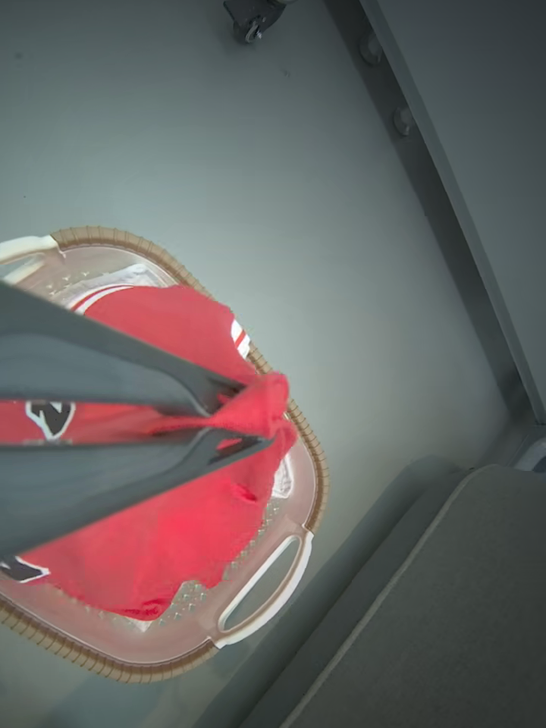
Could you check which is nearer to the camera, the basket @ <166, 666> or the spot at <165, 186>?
basket @ <166, 666>
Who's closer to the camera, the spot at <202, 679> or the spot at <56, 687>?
spot at <56, 687>
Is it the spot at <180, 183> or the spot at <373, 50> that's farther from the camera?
spot at <373, 50>
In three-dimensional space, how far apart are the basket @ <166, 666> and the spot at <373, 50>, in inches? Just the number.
27
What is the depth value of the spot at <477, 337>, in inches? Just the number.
24
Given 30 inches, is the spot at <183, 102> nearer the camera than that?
Yes.
